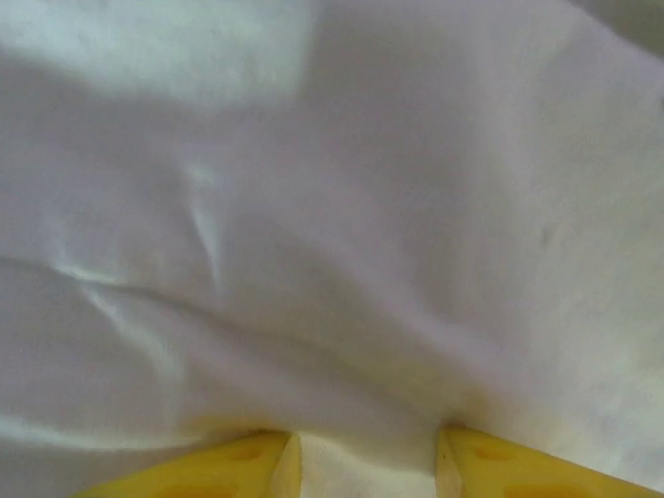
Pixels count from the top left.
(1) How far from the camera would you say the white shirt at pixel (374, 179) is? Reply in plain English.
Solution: The white shirt at pixel (374, 179) sits about 8.4 centimeters away.
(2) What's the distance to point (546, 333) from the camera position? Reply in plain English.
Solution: Maybe 10.2 centimeters.
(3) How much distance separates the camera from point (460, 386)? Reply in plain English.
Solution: Around 10.0 centimeters.
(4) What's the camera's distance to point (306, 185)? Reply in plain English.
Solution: The camera is 8.1 centimeters from point (306, 185).
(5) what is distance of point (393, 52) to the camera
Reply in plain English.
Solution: 7.8 centimeters.
